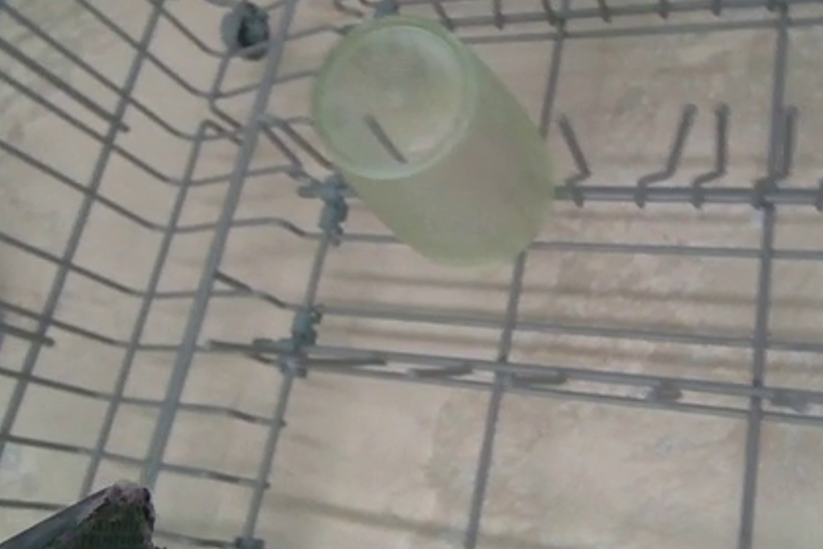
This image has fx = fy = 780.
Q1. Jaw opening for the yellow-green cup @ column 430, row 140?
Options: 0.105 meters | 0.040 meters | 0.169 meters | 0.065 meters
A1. 0.065 meters

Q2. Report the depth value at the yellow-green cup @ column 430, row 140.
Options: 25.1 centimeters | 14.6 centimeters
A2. 25.1 centimeters

